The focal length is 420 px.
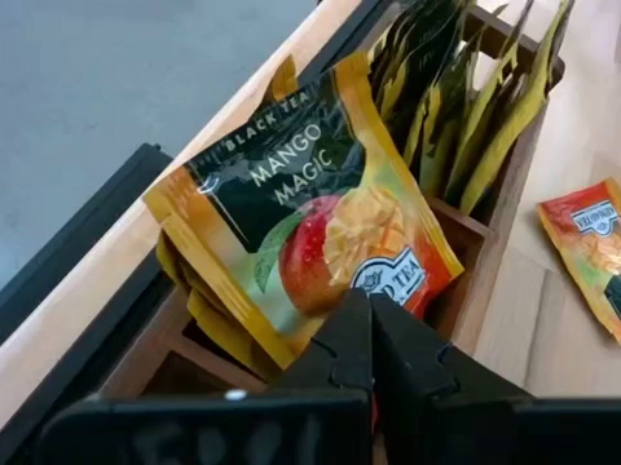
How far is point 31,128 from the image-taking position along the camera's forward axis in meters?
1.06

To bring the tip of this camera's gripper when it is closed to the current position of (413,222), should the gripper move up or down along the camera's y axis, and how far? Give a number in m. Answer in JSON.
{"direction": "up", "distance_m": 0.023}

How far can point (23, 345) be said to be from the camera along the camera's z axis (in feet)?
0.44

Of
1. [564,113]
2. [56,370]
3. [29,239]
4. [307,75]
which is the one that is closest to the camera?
[56,370]

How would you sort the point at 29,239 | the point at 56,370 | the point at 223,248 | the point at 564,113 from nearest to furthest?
the point at 223,248 < the point at 56,370 < the point at 564,113 < the point at 29,239

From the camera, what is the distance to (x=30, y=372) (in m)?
0.13

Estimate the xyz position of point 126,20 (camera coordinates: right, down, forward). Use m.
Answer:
(-0.540, -0.625, 1.260)

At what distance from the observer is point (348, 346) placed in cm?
7.3

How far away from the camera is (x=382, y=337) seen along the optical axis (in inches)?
3.28

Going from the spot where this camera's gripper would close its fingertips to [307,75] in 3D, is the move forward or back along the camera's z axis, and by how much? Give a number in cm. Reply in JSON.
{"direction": "forward", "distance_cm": 7.7}

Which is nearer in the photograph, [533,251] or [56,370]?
[56,370]

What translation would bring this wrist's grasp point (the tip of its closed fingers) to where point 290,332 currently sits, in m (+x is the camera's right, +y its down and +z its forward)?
(-0.021, 0.002, -0.015)

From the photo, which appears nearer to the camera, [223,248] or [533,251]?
[223,248]

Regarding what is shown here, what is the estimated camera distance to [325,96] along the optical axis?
0.331ft

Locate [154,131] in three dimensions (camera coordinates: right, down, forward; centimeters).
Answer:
(-40.6, -26.5, 112.0)

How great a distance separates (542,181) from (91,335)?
218 millimetres

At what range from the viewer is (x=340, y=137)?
103 mm

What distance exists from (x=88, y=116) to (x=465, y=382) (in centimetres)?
123.8

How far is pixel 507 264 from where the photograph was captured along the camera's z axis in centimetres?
19.0

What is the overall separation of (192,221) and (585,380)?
0.18 metres

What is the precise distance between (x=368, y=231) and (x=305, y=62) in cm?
13.4

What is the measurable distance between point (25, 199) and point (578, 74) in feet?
3.58

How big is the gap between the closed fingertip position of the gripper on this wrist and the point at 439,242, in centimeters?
3.0

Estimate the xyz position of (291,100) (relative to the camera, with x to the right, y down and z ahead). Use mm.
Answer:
(-4, -30, 96)

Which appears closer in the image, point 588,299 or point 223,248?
point 223,248

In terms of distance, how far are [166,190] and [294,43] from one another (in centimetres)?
16.3

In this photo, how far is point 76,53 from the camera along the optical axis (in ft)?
3.87
